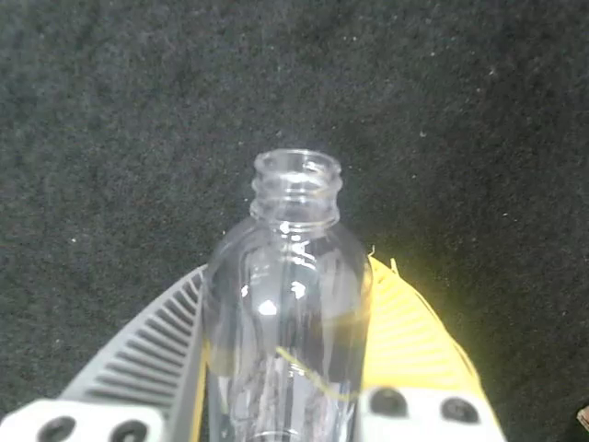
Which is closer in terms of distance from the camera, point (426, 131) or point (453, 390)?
point (453, 390)

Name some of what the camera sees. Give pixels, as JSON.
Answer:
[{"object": "clear bottle", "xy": [284, 304]}]

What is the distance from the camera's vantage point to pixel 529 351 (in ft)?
0.516

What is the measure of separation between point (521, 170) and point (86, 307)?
0.148m

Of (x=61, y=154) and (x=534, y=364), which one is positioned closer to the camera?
(x=61, y=154)

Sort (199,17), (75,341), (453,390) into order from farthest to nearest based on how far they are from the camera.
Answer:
(75,341), (199,17), (453,390)

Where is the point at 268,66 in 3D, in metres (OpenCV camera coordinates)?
(-0.004, -0.042, 0.118)

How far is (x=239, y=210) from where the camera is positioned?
132mm

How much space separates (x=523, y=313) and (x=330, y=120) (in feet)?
0.328

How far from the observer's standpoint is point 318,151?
12.5cm

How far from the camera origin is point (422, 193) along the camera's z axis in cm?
13.3

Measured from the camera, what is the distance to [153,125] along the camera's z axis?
0.122 m

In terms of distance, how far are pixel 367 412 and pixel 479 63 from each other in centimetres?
10.0

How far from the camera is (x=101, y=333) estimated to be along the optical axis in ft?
0.476

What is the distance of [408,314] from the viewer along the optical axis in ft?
0.337

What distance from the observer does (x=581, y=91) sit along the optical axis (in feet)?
0.414

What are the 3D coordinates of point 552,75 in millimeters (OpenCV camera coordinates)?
(79, -41, 123)

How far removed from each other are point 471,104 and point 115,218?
0.114m
